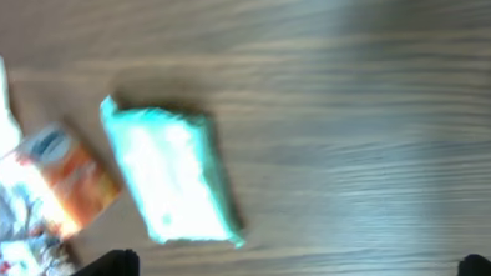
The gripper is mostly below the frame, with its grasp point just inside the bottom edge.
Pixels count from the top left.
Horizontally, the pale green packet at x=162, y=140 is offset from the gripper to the left.
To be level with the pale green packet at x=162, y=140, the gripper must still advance 168 mm.
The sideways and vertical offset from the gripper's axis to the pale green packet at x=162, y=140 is 92 mm to the left and 50 mm down.
